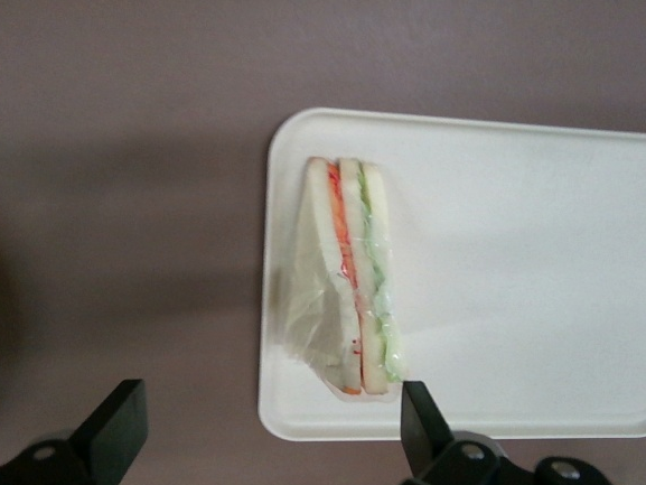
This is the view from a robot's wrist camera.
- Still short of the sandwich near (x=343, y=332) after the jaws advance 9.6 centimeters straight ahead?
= No
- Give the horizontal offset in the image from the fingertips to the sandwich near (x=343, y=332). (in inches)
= 1.2 to the right
